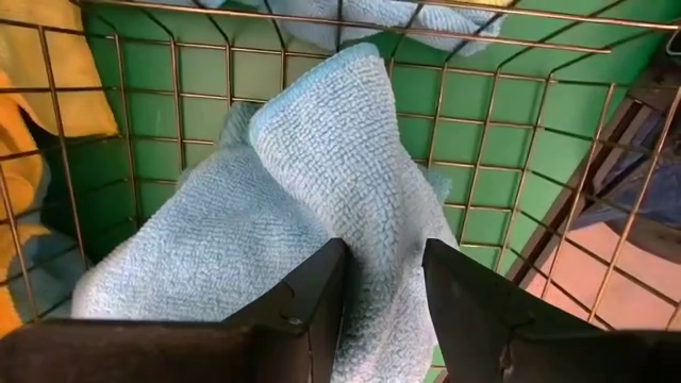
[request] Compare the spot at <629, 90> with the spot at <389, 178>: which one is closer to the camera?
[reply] the spot at <389, 178>
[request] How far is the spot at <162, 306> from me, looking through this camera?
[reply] 0.123 meters
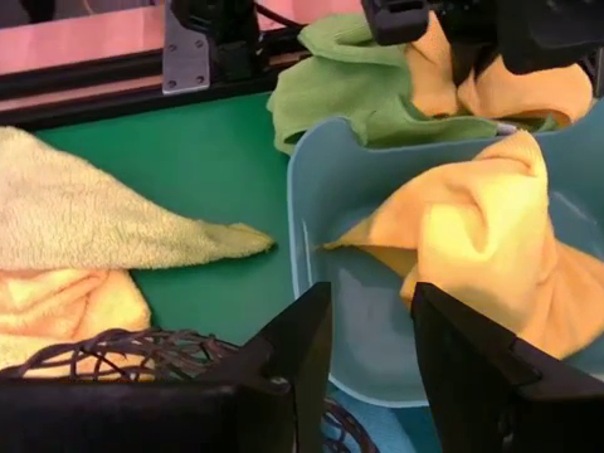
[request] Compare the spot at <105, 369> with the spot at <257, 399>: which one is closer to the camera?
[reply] the spot at <257, 399>
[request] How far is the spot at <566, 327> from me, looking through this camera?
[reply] 0.288 meters
